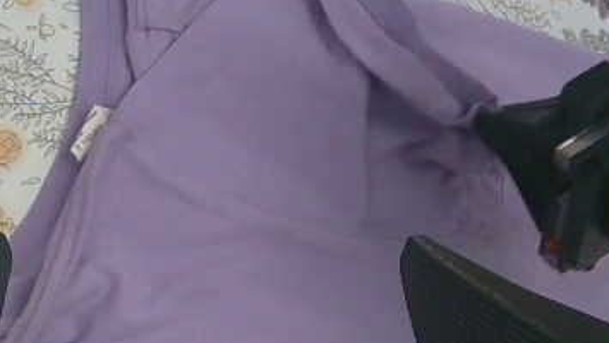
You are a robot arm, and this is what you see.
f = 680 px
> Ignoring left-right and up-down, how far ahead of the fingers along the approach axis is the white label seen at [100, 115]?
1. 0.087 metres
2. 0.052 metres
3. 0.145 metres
3.
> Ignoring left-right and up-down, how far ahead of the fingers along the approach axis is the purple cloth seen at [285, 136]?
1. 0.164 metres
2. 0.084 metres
1.
